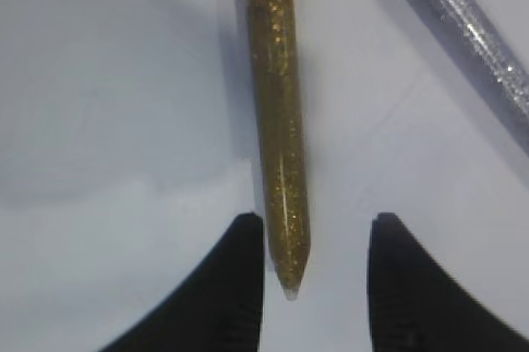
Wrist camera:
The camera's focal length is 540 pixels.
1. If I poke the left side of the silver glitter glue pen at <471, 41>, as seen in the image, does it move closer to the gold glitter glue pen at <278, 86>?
No
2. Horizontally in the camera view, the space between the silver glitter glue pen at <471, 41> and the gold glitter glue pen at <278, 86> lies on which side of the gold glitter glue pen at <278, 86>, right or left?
Right
